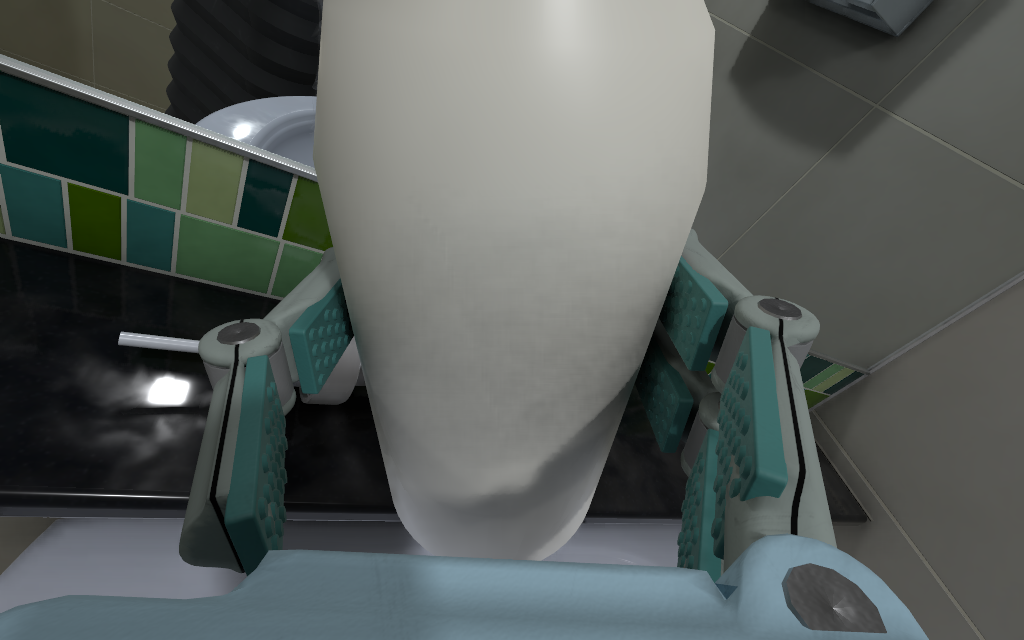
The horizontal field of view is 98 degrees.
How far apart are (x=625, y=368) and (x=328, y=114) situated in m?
0.077

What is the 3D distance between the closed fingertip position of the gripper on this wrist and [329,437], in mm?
170

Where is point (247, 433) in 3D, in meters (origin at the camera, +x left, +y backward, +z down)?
(0.041, -0.070, 0.018)

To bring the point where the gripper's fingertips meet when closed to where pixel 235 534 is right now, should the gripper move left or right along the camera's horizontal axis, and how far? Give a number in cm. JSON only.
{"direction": "left", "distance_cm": 3.4}

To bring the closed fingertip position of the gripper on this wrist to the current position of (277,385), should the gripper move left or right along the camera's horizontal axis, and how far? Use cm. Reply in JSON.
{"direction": "left", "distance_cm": 4.7}

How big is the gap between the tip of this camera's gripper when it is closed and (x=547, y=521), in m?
0.067

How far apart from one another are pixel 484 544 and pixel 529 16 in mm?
135

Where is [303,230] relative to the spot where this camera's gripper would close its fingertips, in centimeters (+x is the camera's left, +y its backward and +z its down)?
(11.9, -13.1, -4.7)

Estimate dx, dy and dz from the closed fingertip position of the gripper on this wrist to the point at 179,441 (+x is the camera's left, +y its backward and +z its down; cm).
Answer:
(15.4, -8.1, 6.2)

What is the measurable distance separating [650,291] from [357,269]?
2.20 inches

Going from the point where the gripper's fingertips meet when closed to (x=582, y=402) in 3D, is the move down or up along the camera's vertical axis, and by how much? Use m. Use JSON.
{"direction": "down", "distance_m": 0.023}

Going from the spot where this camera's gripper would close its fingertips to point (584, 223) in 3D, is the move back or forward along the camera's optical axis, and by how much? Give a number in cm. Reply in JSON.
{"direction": "back", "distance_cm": 6.3}

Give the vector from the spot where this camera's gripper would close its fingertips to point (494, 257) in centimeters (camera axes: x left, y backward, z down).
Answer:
(0.0, 6.1, -0.4)

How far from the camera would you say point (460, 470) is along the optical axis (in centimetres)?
11.2

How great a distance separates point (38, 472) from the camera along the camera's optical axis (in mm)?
179

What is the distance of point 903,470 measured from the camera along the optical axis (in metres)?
0.489

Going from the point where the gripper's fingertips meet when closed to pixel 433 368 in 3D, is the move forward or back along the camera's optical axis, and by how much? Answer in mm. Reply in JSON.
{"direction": "back", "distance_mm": 41}

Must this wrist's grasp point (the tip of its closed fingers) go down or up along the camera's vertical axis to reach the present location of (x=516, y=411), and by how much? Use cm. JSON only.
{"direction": "down", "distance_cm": 2.4}

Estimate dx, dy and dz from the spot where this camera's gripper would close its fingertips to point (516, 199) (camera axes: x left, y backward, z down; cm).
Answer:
(-0.3, 6.6, -1.2)

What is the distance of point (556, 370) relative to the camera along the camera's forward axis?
0.088 meters
